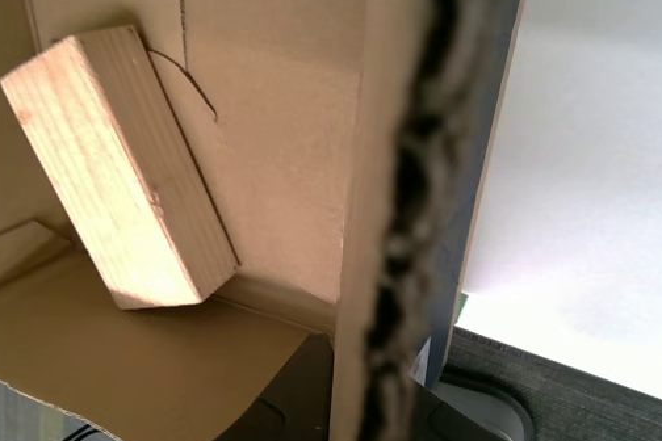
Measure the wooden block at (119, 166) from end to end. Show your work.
Real size: about 12.2 cm
Opposite edges: (61, 41), (183, 304)
Size in the image = sqrt((183 - 61)^2 + (304 - 41)^2) = 290 px
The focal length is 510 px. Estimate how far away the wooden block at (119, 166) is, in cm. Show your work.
Depth = focal length * real size / size in the image = 510 * 12.2 / 290 = 21.5 cm
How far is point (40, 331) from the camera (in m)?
0.254
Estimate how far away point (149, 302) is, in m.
0.251
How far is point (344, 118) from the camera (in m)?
0.205
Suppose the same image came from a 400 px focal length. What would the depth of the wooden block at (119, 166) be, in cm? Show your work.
Depth = focal length * real size / size in the image = 400 * 12.2 / 290 = 16.8 cm
